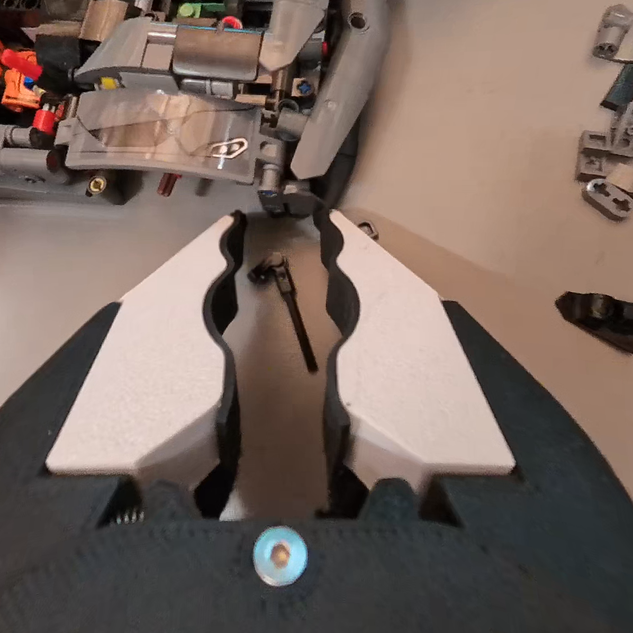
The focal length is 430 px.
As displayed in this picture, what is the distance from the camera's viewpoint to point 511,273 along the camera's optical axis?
0.472ft

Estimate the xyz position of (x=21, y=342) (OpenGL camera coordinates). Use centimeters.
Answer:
(-11.3, -0.9, -15.7)

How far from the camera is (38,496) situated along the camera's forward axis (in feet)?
0.20

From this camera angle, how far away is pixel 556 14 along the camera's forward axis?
15.0 centimetres

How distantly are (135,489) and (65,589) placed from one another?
1.7 centimetres

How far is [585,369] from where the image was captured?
5.49 inches

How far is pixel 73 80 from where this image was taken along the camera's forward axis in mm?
116

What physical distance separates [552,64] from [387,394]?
0.14 metres

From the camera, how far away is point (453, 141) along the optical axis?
0.491ft

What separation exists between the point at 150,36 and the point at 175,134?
0.03 metres

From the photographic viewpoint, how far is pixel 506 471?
68 millimetres

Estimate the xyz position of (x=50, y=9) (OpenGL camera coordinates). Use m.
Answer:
(-0.088, 0.102, -0.122)

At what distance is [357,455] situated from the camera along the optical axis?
75 millimetres

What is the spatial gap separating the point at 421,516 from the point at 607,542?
0.076 ft

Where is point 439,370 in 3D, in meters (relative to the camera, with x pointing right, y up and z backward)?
(0.022, -0.009, -0.082)

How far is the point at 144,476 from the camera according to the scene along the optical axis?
64 millimetres

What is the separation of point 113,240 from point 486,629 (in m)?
0.16

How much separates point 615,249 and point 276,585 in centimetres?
14.3
